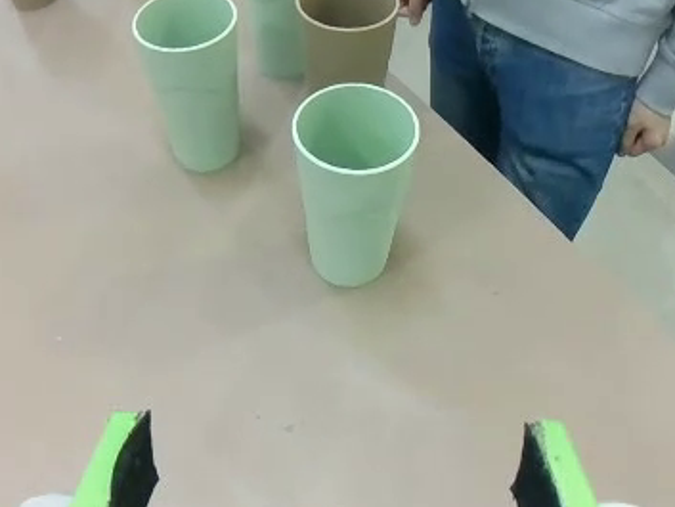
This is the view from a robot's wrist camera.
Operator: Given 30 cm, is point column 471, row 301 nearer the camera than that? Yes or no?
Robot: No.
Operator: So how far is point column 341, row 104 from the table seen at column 4, row 291? Answer in centimeters. Digits only.
Robot: 34.4
Operator: Tell me how far into the scene the table seen at column 4, row 291 sits, measured from the camera. Answer in centimeters. Digits only.
Robot: 56.6
Operator: From the camera, how far is point column 46, row 490? Answer in centimeters. Digits only.
Robot: 47.0
Operator: How far into the scene is point column 419, row 377, counting from the camera? Answer in centimeters. Digits only.
Robot: 53.5
Operator: Camera-to-point column 467, row 429 range? Answer in centimeters. Digits only.
Robot: 51.0
